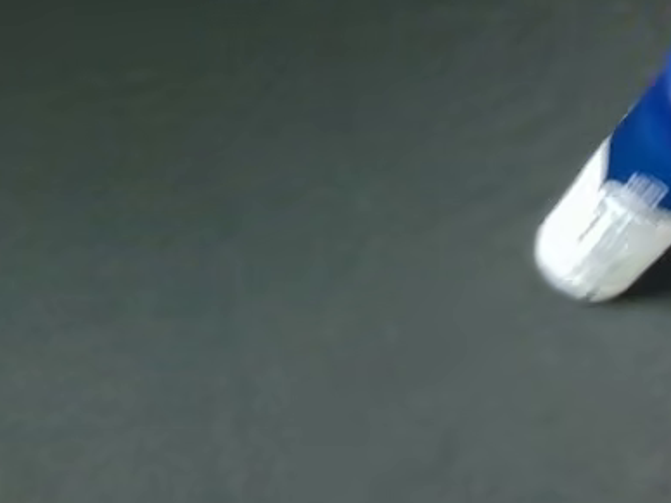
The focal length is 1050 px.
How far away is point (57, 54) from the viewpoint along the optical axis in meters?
0.54

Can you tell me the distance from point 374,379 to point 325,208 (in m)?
0.09

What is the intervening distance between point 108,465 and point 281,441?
0.259ft

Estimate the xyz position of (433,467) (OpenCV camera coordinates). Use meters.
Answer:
(0.045, 0.100, 0.487)

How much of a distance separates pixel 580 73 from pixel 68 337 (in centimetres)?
30.3

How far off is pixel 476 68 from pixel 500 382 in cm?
17.2

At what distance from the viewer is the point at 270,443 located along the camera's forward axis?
483 millimetres

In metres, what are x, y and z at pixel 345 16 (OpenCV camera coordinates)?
(0.005, -0.127, 0.567)

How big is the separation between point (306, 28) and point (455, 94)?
87 mm

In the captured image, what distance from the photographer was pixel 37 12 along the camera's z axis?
1.786 ft

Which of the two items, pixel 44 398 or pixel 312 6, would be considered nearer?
pixel 44 398

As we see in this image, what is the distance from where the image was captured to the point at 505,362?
50.9cm

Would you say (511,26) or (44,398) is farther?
(511,26)

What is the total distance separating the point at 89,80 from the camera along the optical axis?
535 mm

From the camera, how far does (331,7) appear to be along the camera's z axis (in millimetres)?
567

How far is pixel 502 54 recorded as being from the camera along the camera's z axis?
57.0cm

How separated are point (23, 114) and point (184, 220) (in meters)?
0.10

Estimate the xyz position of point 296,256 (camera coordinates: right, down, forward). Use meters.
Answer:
(-0.019, 0.003, 0.516)

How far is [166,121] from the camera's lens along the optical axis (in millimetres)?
533

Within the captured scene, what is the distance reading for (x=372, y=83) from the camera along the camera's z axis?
554 millimetres
